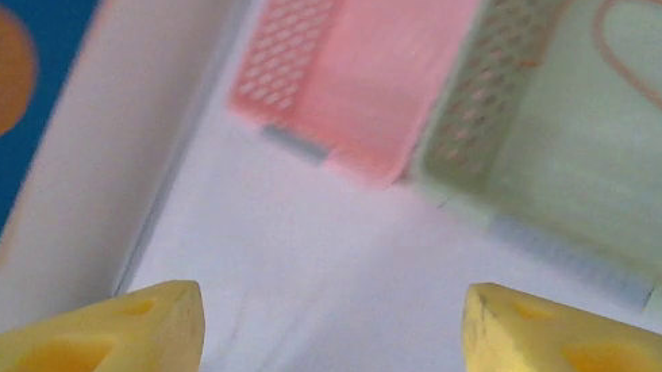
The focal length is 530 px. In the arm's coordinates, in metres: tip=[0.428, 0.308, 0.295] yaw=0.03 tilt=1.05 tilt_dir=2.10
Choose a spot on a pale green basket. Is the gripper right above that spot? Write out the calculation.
Pale green basket: pixel (554, 146)
Spot straight below the gripper: (653, 332)
Gap right in the image ≈ -0.036 m
Gap up in the image ≈ 0.115 m
Image right, in the arm's axes = (cos(yaw), sin(yaw)) = (cos(0.03), sin(0.03)) = (1.000, 0.030)
Image up, in the arm's axes = (-sin(yaw), cos(yaw)) = (-0.030, 1.000)
Move = gap right × image right + gap up × image up = -0.036 × (1.000, 0.030) + 0.115 × (-0.030, 1.000) = (-0.039, 0.114) m
Target = tip + move = (0.428, 0.308) + (-0.039, 0.114) = (0.389, 0.422) m
Distance to move = √((-0.039)² + 0.114²) = 0.120 m
Lined up (within 0.02 m)? 0.120 ≥ 0.02, so no
